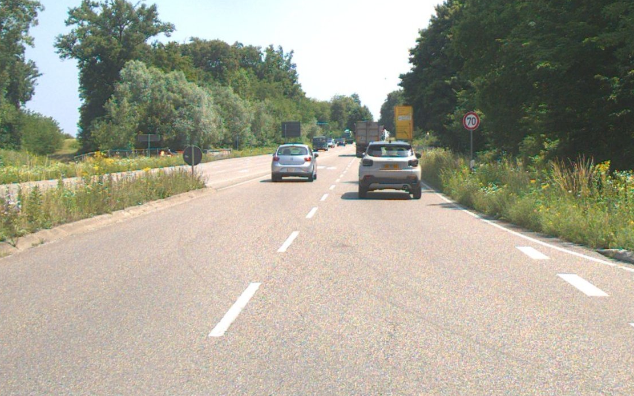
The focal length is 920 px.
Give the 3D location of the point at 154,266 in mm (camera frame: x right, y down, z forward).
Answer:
(-2013, 807, 11783)

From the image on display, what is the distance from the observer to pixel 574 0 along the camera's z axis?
102 ft

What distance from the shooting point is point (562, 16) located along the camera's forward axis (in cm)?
3106

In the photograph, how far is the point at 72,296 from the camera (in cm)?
946

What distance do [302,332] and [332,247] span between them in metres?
6.06

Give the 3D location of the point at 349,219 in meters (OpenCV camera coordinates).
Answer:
(0.66, 0.43, 18.81)

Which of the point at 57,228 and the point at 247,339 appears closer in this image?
the point at 247,339

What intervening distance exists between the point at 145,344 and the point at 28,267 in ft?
16.0

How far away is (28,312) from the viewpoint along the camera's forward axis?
28.1 feet

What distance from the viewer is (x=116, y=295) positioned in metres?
9.60

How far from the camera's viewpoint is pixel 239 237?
50.6ft

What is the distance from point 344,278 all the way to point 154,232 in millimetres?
6160

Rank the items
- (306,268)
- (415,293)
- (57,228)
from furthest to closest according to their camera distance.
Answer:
(57,228) > (306,268) > (415,293)

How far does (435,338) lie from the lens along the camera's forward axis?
753 cm

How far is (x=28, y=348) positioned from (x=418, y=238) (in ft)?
29.2

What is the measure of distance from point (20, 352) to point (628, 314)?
207 inches

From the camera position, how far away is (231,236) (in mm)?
15508

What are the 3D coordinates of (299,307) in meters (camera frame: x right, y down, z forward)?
(-0.16, 0.99, 8.94)

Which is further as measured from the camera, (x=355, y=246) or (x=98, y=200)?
(x=98, y=200)

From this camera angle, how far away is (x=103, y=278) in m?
10.6

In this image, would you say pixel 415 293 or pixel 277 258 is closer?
pixel 415 293

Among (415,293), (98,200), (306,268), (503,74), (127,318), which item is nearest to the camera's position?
(127,318)

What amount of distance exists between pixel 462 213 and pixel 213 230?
6.52 metres
